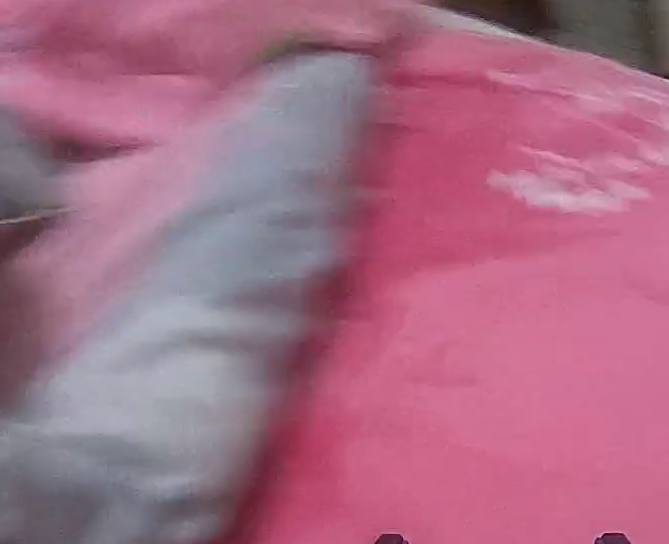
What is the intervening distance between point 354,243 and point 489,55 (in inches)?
10.24

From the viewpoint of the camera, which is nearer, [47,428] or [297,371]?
[47,428]

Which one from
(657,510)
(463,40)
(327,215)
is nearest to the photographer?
(657,510)

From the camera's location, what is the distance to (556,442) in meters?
0.21

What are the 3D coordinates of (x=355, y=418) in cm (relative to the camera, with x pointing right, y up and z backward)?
(0.7, -4.9, -25.3)

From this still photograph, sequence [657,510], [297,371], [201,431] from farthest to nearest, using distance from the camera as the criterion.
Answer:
1. [297,371]
2. [201,431]
3. [657,510]

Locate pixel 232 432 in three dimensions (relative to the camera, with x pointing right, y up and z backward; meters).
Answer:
(-0.032, -0.047, -0.221)

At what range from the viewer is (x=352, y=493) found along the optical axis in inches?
8.81

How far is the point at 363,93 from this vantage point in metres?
0.40

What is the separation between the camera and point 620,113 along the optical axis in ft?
1.28

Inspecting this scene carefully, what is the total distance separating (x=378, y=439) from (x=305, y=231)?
0.09 metres

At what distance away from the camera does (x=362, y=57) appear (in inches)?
16.71

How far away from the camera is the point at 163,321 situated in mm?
237

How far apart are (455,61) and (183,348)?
1.248 feet

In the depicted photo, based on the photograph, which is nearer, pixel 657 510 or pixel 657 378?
pixel 657 510

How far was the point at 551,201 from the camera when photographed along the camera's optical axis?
32.9 centimetres

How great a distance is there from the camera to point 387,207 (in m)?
0.38

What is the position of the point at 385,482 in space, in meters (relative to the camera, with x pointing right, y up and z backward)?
(0.015, -0.064, -0.223)

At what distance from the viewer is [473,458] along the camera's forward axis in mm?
217

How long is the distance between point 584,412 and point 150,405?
0.13 metres

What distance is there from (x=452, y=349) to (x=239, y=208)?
10.0 cm

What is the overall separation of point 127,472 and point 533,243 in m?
0.19

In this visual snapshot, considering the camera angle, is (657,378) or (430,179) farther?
(430,179)
